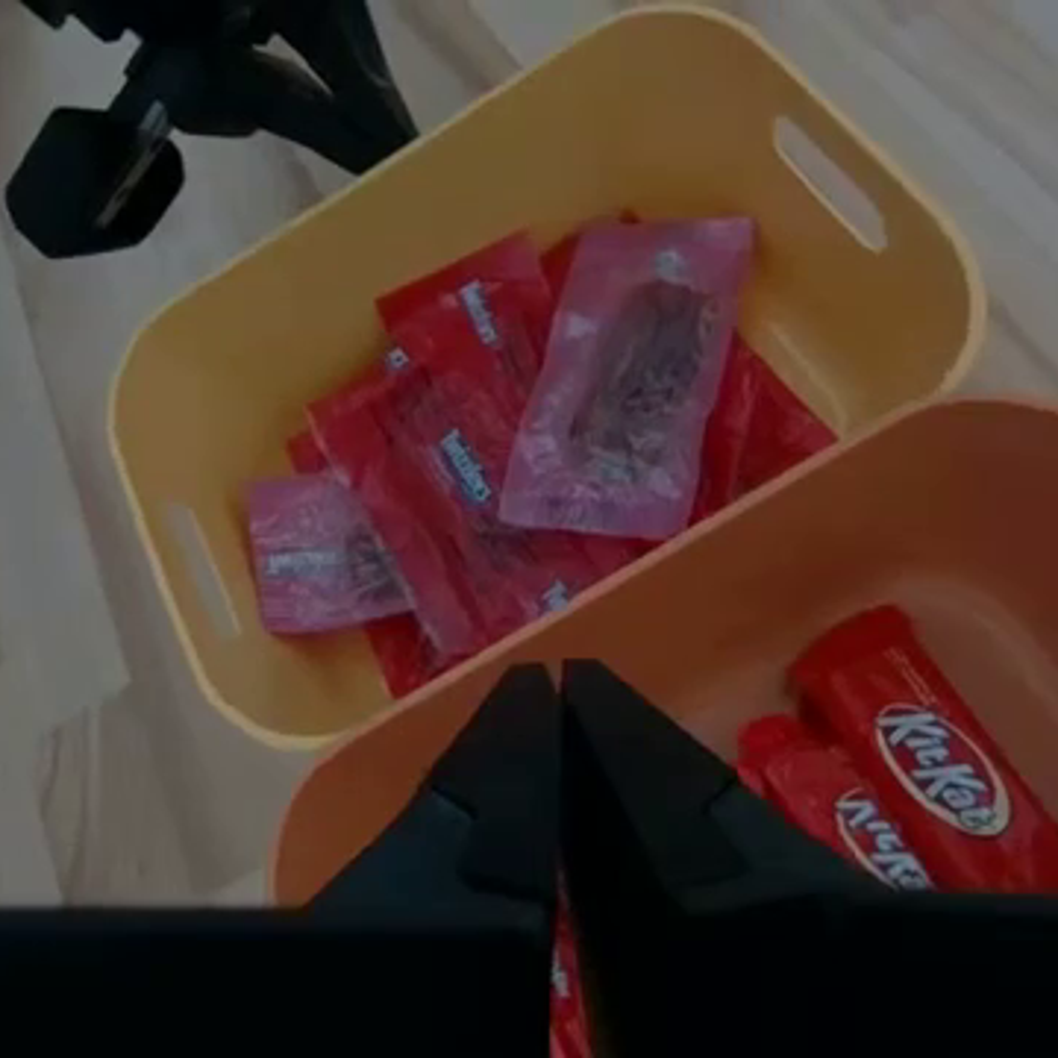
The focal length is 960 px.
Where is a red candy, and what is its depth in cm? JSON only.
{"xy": [991, 841], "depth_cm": 22.0}
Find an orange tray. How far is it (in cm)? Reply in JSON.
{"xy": [991, 518], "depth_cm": 23.5}
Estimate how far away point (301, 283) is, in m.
0.290
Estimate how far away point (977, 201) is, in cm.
29.7
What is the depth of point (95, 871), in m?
0.312
